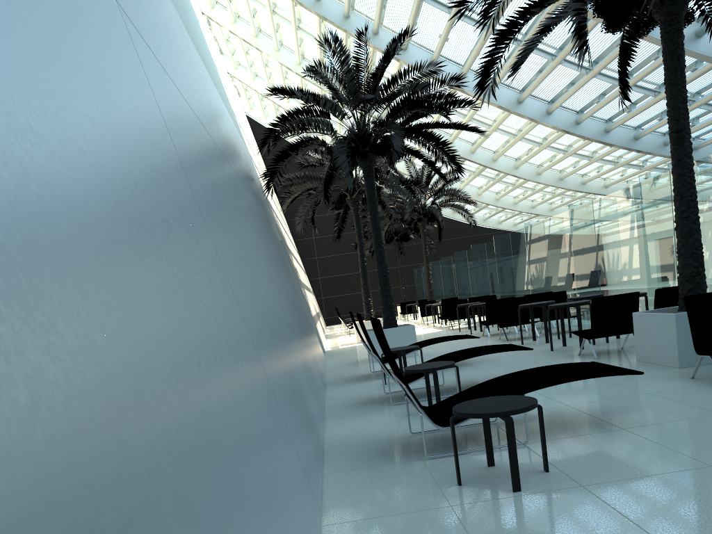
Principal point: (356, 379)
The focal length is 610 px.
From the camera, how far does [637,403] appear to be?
5677 mm

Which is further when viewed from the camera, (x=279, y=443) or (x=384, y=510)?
(x=384, y=510)

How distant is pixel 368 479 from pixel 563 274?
11607mm

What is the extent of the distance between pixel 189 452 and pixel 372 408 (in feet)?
18.7

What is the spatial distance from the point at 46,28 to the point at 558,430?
4.45 metres

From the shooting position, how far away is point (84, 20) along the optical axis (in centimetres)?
246

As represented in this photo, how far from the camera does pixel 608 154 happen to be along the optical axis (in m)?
20.5

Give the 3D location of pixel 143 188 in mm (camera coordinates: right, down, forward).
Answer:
(-834, -753, 2381)

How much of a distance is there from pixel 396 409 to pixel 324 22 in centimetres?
1771

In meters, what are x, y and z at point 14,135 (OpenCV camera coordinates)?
(-0.75, -0.54, 1.33)

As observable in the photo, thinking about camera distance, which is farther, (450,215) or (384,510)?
(450,215)

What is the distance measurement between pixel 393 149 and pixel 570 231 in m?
5.05

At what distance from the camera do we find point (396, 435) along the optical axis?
577cm

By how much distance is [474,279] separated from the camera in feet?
75.9

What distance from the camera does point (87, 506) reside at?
105 cm

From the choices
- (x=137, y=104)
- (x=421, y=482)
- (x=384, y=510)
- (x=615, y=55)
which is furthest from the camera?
(x=615, y=55)

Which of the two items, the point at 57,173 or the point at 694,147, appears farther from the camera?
the point at 694,147

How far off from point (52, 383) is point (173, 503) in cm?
47

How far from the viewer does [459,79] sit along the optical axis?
11.4 meters

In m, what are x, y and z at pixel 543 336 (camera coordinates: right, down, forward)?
(4.03, -0.94, 13.03)

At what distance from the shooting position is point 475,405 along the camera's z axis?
4.06 meters

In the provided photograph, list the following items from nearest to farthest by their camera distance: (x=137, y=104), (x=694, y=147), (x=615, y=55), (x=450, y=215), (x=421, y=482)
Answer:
(x=137, y=104) → (x=421, y=482) → (x=615, y=55) → (x=694, y=147) → (x=450, y=215)

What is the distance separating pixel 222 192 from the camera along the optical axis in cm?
530
